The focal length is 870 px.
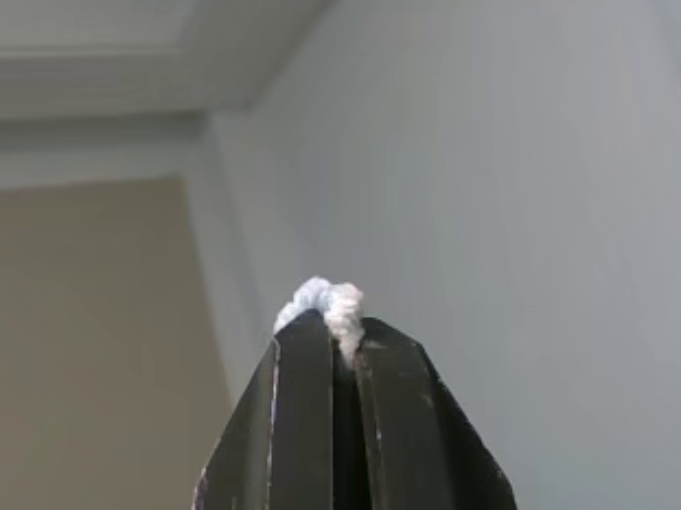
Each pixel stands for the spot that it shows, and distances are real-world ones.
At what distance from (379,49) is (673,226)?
871 mm

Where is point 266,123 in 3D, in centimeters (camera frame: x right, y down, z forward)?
(-22.8, -39.6, 259.3)

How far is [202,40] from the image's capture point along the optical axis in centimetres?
224.4

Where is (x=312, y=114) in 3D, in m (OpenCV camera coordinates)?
(-0.083, -0.387, 2.385)

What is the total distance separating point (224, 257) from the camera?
2.561m

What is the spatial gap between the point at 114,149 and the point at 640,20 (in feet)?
5.097

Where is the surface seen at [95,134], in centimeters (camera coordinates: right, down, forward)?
(-73.5, -36.1, 251.9)

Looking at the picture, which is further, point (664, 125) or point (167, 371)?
point (167, 371)

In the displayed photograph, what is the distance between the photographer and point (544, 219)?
1.754 m

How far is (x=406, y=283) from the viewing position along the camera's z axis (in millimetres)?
2128

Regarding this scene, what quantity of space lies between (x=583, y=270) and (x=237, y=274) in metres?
1.156

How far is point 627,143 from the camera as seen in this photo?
1.578 metres

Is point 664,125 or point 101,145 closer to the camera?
point 664,125

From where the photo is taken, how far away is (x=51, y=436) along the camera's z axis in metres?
2.133

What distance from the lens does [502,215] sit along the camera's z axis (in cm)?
184.8

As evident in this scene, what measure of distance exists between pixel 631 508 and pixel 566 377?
0.886 feet

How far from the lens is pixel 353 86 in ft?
7.272

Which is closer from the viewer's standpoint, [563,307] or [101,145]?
[563,307]

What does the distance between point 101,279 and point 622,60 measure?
1464 millimetres

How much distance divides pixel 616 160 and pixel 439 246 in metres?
0.519

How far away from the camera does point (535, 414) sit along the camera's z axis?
1847mm
